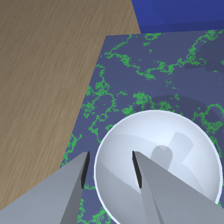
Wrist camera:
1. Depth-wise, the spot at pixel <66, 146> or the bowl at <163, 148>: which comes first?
bowl at <163, 148>
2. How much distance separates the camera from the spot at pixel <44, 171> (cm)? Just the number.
120.3
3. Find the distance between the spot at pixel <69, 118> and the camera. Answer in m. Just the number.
1.299
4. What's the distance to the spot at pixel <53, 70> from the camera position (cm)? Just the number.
153.9
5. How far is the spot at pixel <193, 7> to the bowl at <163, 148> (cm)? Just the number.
48.9
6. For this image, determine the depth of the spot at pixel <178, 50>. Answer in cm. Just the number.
39.5
